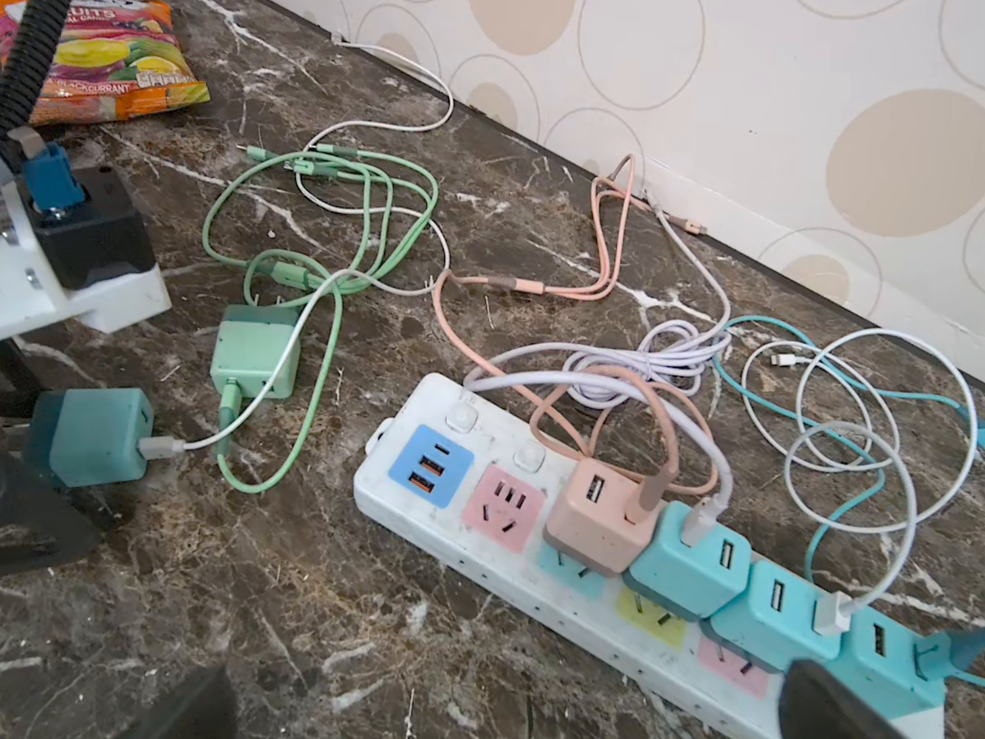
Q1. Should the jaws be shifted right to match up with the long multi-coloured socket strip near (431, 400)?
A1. No.

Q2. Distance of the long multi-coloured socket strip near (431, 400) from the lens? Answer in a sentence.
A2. The long multi-coloured socket strip near (431, 400) lies at roughly 0.304 m from the camera.

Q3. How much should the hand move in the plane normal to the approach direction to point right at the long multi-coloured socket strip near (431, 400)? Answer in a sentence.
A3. In the tool frame, pointing the fingers straight at the long multi-coloured socket strip near (431, 400) calls for a shift of 0.039 m left and 0.060 m down.

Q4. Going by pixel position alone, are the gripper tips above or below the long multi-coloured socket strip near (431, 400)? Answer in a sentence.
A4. The gripper tips appear below the long multi-coloured socket strip near (431, 400) in the photo.

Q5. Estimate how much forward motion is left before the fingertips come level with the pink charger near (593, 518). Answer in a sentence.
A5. The forward distance from the fingertips along the gripper's axis to the pink charger near (593, 518) is 0.122 m.

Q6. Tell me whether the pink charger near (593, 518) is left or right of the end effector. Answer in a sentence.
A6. In this image, the pink charger near (593, 518) sits on the gripper's right.

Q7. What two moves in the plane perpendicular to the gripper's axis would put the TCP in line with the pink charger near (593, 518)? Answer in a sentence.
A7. Aligning the claw with the pink charger near (593, 518) in the gripper's own frame takes 0.038 m right and 0.068 m down.

